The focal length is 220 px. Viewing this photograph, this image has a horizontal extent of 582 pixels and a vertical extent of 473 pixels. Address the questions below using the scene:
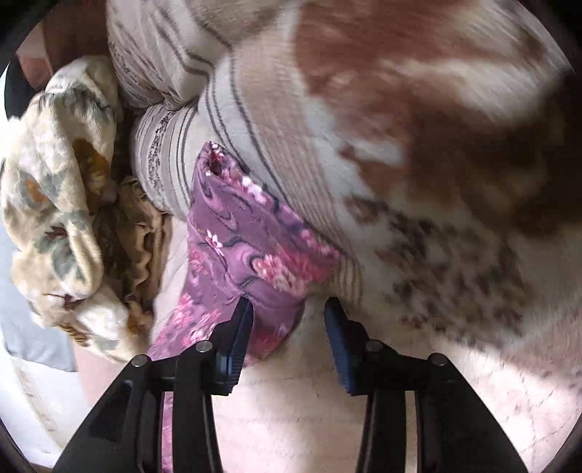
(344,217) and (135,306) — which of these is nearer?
(344,217)

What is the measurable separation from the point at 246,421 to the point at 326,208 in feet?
0.55

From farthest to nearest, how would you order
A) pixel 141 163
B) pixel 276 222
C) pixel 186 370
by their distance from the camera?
pixel 141 163 > pixel 276 222 > pixel 186 370

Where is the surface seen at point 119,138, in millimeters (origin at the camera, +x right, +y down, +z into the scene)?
(-267, -165, 247)

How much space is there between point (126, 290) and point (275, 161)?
1.094 feet

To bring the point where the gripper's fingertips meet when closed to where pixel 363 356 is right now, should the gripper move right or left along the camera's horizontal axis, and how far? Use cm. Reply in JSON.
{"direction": "right", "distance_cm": 2.6}

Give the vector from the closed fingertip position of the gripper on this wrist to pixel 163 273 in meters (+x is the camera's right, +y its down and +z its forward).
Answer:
(-0.171, 0.006, 0.137)

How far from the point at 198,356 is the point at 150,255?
0.27 metres

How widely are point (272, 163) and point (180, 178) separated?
122 millimetres

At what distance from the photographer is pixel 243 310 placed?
104 millimetres

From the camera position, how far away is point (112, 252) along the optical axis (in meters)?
0.27

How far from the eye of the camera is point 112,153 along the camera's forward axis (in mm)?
236

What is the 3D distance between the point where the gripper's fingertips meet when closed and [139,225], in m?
0.28

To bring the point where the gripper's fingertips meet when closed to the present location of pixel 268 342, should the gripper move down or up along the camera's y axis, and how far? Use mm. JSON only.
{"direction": "down", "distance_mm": 28}

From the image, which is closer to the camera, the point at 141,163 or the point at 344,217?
the point at 344,217

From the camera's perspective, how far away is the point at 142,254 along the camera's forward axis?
279 mm

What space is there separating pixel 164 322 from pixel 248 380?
0.18 m

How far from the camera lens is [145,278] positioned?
0.935 ft

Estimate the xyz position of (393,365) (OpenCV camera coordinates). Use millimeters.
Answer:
(36, 42, 62)

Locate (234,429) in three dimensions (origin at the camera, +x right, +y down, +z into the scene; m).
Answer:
(-0.048, 0.163, 0.139)

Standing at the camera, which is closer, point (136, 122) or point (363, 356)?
point (363, 356)

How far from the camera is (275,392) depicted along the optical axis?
11.9 cm

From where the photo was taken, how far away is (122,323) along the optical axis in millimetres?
277

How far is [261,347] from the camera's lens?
0.13 metres

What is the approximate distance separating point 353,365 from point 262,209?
0.258 feet

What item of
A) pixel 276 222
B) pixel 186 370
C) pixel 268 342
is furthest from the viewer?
pixel 268 342

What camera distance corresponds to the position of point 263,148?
8.7 centimetres
